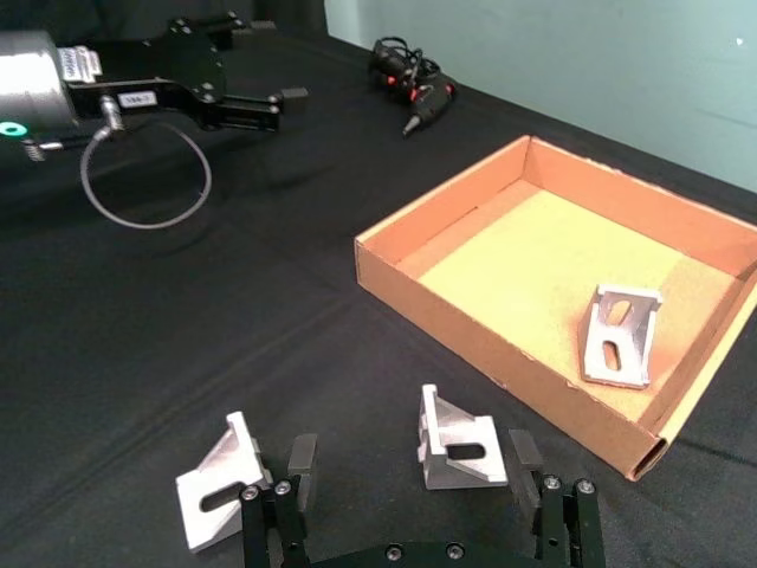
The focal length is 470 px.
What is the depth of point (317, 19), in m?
0.925
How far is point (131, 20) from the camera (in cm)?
71.3
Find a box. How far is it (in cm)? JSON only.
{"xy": [495, 260], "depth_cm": 34.1}
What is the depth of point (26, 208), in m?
0.391
